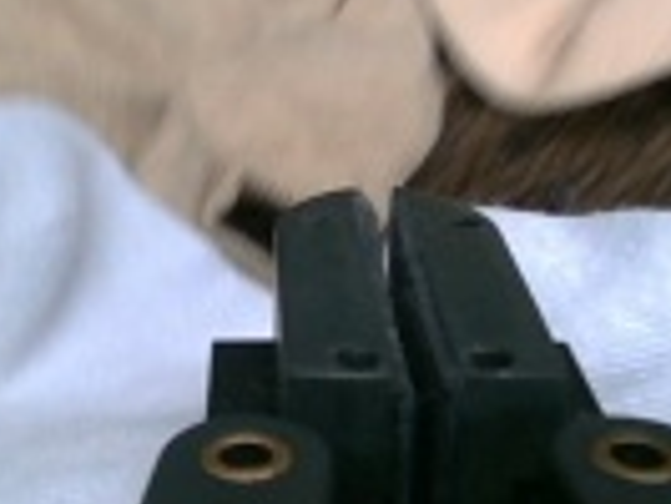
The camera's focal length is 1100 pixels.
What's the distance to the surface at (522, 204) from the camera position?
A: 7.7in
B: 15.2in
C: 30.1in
A: 7.7in
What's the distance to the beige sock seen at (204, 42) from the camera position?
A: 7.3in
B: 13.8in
A: 7.3in
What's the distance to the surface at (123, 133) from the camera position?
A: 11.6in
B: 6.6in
B: 6.6in
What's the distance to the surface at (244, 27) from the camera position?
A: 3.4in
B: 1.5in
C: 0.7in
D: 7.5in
D: 7.5in
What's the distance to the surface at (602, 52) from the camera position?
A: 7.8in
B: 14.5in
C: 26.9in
A: 7.8in
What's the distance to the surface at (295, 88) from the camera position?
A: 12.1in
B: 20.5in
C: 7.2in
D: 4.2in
C: 7.2in
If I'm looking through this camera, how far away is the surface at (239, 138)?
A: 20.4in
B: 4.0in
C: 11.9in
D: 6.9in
D: 6.9in
